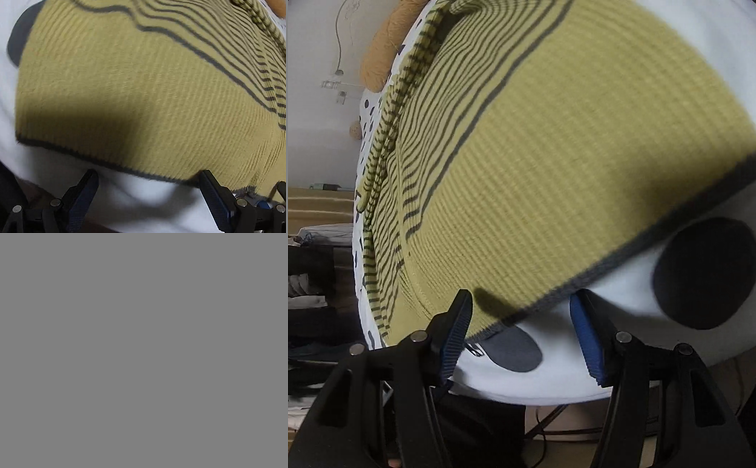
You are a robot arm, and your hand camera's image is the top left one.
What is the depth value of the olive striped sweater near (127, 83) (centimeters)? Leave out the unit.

8.5

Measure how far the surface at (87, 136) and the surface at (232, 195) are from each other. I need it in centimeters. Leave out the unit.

9.6

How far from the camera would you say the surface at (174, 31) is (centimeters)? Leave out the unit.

8.9

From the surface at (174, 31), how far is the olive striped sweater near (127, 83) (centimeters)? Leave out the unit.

4.9

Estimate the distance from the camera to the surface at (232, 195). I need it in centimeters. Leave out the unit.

7.0

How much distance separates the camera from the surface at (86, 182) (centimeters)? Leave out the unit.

8.7

